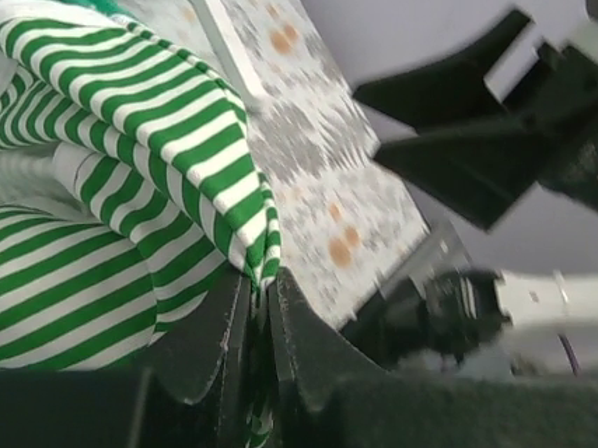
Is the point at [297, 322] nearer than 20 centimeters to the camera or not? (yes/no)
yes
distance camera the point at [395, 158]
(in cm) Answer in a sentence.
The point at [395, 158] lies at roughly 30.3 centimeters from the camera.
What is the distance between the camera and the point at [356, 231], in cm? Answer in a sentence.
The camera sees the point at [356, 231] at a depth of 72.2 centimeters.
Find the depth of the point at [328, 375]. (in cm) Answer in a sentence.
The distance between the lens and the point at [328, 375] is 7.6 centimeters.
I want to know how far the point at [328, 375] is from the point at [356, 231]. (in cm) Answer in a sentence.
A straight line from the point at [328, 375] to the point at [356, 231] would be 65.0 centimeters long.
